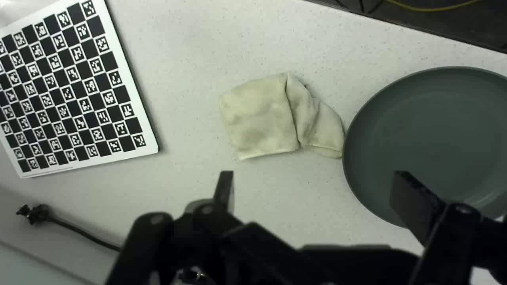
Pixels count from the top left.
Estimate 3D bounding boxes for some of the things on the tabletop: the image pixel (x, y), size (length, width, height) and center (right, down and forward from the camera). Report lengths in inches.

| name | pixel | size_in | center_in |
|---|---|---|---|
| beige folded cloth | [276, 114] | [7.2, 5.7, 1.8] | [1.7, -1.4, 18.3] |

